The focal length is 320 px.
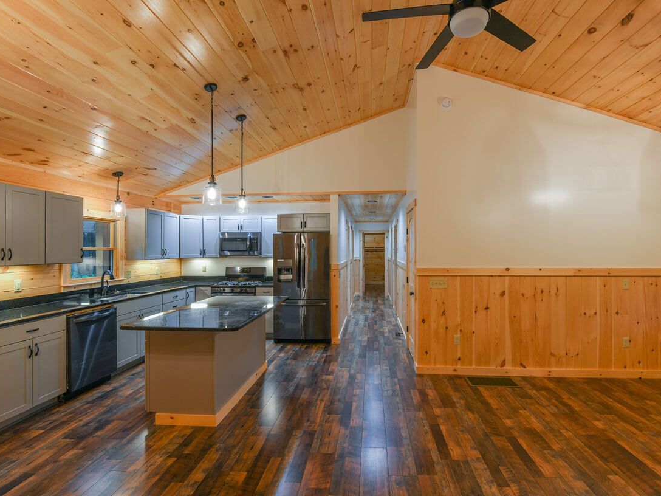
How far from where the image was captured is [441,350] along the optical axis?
149 inches

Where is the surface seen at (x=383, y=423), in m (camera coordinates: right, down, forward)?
(0.44, 1.46, 2.68)

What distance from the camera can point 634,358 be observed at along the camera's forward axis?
3630 mm

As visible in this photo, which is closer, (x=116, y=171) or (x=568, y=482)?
(x=568, y=482)

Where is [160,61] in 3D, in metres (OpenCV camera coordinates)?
(-1.29, -1.42, 2.45)

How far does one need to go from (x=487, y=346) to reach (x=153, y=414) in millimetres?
3515

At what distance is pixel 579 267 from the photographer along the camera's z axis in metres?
3.66

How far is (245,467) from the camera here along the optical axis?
2.13m

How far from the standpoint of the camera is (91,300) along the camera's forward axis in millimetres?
3640

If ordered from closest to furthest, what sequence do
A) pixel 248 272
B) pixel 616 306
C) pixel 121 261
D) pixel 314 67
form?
pixel 314 67
pixel 616 306
pixel 121 261
pixel 248 272

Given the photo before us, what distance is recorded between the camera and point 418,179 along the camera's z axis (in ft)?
12.5

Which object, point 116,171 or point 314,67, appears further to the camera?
point 116,171

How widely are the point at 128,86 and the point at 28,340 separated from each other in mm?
2299

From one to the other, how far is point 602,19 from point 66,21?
375cm

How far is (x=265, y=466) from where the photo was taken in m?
2.14

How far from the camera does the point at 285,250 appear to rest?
16.8 ft

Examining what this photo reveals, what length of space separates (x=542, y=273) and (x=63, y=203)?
17.4 ft

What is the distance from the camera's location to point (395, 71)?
141 inches

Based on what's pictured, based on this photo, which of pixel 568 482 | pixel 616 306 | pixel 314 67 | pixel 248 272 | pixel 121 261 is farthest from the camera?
pixel 248 272

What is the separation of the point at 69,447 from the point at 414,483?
246cm

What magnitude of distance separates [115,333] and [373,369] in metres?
3.01

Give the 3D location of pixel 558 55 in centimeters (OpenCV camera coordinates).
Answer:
(212, -179, 301)

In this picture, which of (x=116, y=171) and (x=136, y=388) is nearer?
(x=136, y=388)
